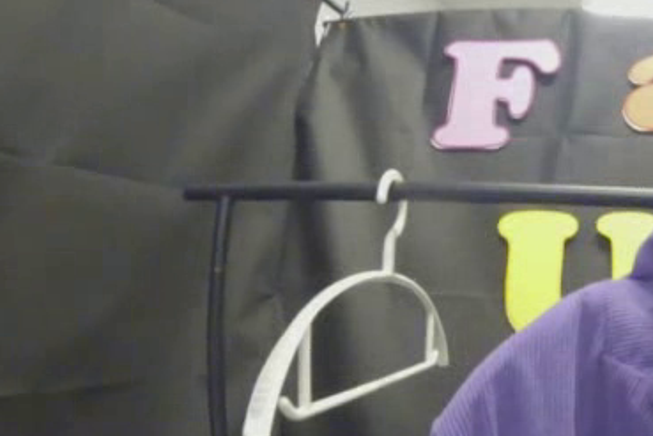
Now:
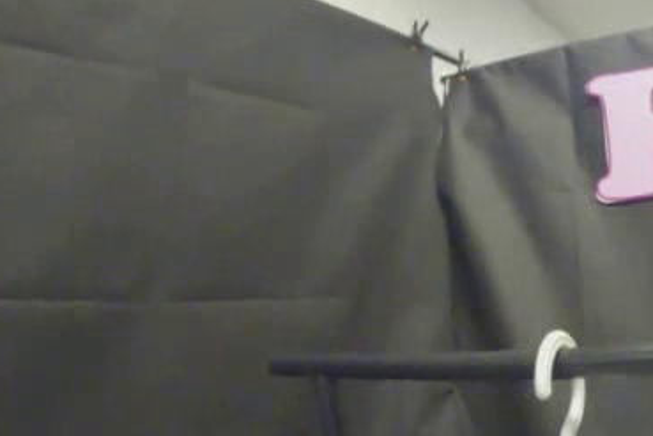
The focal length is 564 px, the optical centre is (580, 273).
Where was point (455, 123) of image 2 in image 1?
[325, 61]
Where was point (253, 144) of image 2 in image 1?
[158, 48]
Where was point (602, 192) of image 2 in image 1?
[437, 138]
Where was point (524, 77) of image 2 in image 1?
[395, 32]
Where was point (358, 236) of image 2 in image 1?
[220, 144]
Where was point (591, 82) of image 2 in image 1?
[451, 45]
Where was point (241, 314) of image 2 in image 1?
[115, 192]
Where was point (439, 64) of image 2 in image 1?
[325, 10]
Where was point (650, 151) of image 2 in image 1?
[486, 110]
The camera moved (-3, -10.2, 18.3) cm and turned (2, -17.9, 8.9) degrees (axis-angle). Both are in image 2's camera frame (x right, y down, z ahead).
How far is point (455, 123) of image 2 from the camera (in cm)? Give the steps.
In image 1: (325, 61)
Lens distortion: too large to triangulate
Depth ≈ 135.4 cm
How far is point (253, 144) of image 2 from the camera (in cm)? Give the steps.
In image 1: (158, 48)
Lens distortion: too large to triangulate
Depth ≈ 90.9 cm
